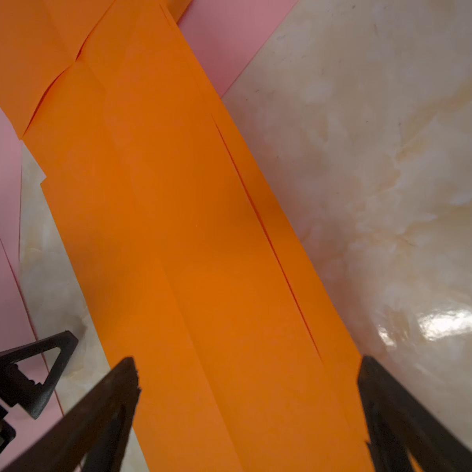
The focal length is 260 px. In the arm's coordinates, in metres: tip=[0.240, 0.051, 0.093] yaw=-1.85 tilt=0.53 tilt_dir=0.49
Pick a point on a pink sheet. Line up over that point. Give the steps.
Pink sheet: at (228, 28)
Where the gripper would land: (293, 304)
Error right in the picture ≈ -0.047 m
Error up in the picture ≈ 0.161 m
Picture right, in the arm's axes = (cos(yaw), sin(yaw)) = (cos(-1.85), sin(-1.85)) = (-0.276, -0.961)
Picture up, in the arm's axes = (-sin(yaw), cos(yaw)) = (0.961, -0.276)
Move = error right × picture right + error up × picture up = -0.047 × (-0.276, -0.961) + 0.161 × (0.961, -0.276) = (0.168, 0.001) m
New position = tip + move = (0.240, 0.051) + (0.168, 0.001) = (0.408, 0.052) m
Length of the move = √(0.168² + 0.001²) = 0.168 m
Lined up before moving (within 0.02 m)? 0.168 ≥ 0.02, so no
